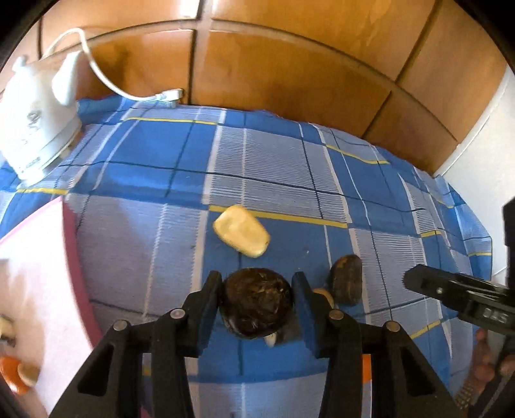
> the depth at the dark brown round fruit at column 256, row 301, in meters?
0.097 meters
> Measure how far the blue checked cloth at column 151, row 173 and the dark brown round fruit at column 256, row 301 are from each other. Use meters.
0.181 meters
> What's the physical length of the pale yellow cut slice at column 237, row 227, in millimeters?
47 millimeters
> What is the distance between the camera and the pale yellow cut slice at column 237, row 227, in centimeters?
15.9 centimeters
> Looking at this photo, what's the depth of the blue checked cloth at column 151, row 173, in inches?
7.7 inches
